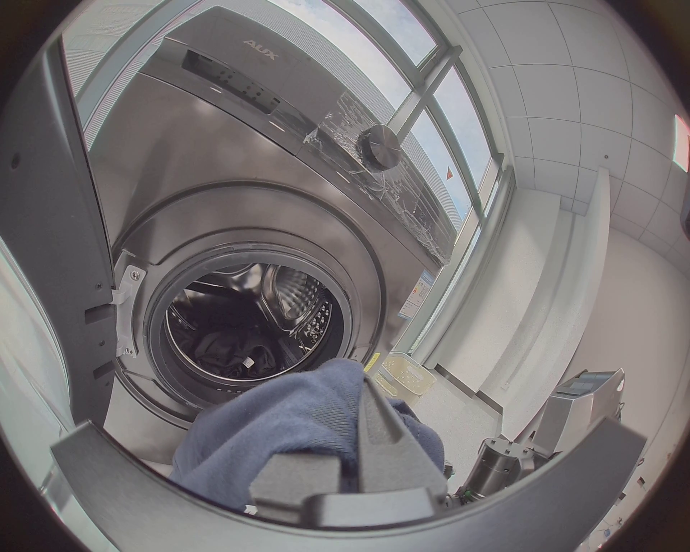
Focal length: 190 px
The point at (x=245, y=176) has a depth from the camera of 6.4 inches.
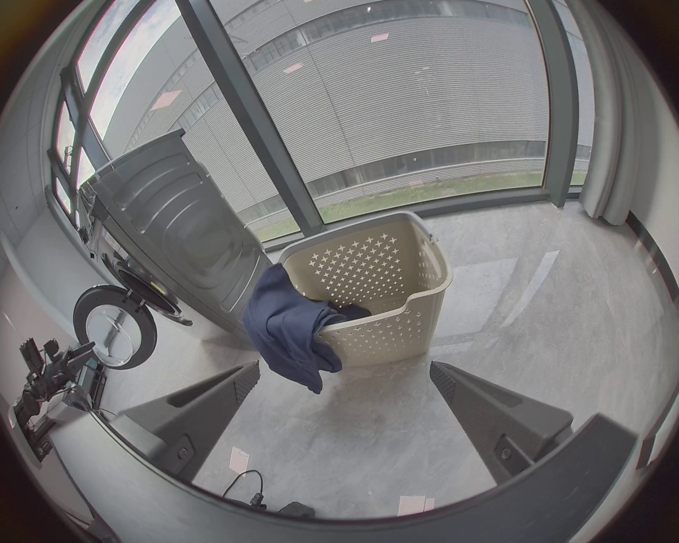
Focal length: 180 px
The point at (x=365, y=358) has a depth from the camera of 18.6 inches.
